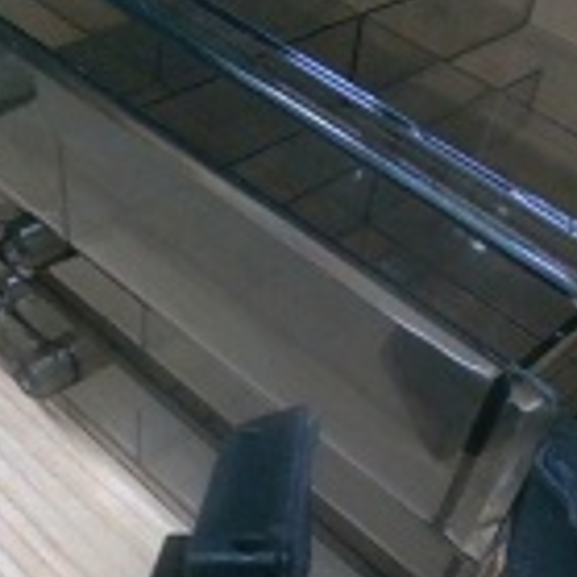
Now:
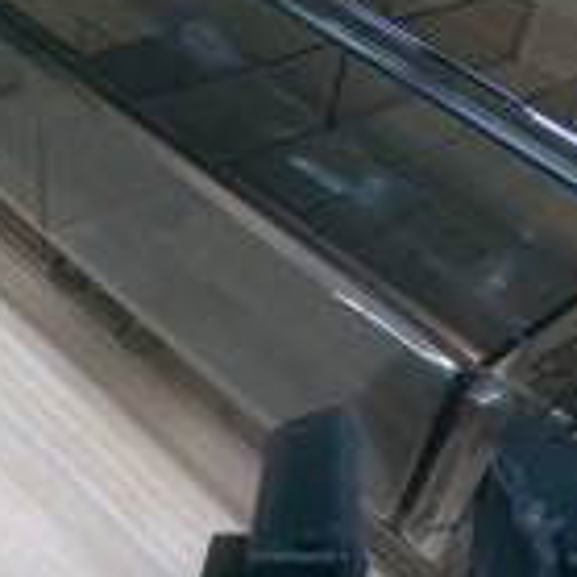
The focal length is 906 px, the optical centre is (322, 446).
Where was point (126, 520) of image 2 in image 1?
out of view
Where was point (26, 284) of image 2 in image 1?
out of view
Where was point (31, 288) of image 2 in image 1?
out of view
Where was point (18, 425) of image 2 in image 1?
out of view
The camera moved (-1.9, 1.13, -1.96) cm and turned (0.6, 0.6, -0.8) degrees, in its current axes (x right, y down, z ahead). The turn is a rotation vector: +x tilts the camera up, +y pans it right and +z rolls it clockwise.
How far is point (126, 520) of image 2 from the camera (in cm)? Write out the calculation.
In image 1: out of view, so can't triangulate
Depth: about 19.8 cm
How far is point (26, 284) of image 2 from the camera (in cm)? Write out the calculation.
In image 1: out of view, so can't triangulate
Depth: about 23.9 cm
